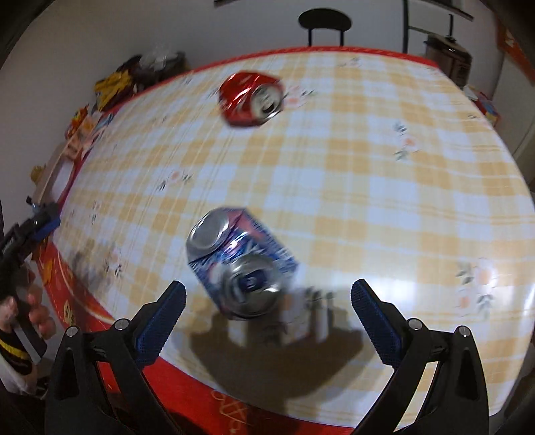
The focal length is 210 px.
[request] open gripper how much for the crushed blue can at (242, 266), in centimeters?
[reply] 8.6 cm
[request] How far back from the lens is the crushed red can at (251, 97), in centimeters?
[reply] 22.3 cm
